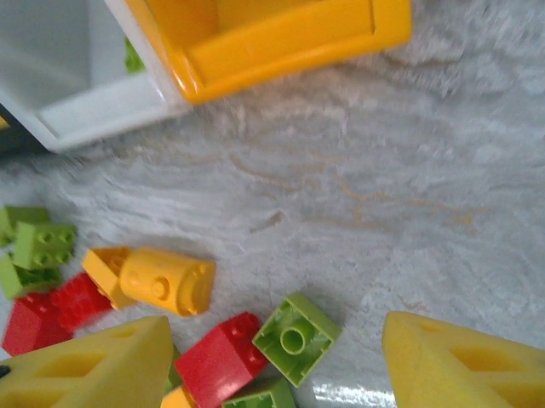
The side of the image the orange-yellow brick at pixel x=167, y=280 must move toward to reach the lime-green brick at pixel x=296, y=337 is the right.
The sideways direction that takes the gripper away from the red brick at pixel x=223, y=357 is right.
